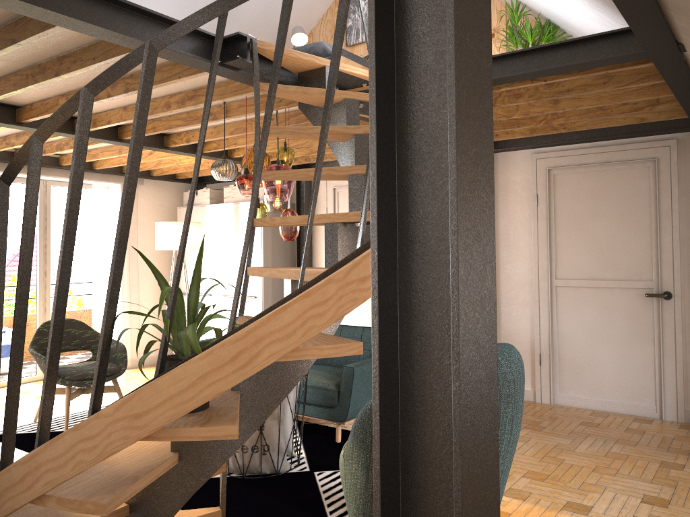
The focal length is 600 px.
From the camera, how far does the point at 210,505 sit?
3.31 meters

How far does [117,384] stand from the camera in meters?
5.06

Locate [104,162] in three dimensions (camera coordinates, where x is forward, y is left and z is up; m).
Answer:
(6.73, 2.71, 0.80)

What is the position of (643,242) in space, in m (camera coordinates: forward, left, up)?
(5.02, -2.51, -0.08)

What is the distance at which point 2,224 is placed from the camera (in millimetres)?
2109

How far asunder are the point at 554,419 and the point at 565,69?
120 inches

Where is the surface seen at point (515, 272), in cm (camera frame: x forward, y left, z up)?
(567, -162, -38)

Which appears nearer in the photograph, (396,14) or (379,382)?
(379,382)

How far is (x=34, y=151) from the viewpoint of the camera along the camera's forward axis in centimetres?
197

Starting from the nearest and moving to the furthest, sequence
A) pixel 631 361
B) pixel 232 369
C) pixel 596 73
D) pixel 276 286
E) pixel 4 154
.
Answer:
pixel 232 369 < pixel 596 73 < pixel 631 361 < pixel 4 154 < pixel 276 286

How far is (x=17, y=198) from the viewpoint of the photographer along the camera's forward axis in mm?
6511

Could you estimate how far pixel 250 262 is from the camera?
282 cm

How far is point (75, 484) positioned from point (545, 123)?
3.99m

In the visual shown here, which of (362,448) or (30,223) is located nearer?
(30,223)

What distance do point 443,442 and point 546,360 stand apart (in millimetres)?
4981

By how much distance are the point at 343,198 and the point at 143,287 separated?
2.81m

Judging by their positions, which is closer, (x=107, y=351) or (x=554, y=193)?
(x=107, y=351)

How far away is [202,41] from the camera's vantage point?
300 cm

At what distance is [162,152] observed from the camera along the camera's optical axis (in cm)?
613

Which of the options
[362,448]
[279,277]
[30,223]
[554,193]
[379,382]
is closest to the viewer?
[379,382]

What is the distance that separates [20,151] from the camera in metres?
2.01

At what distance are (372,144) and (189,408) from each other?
47.6 inches

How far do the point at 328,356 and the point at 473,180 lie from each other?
117 centimetres
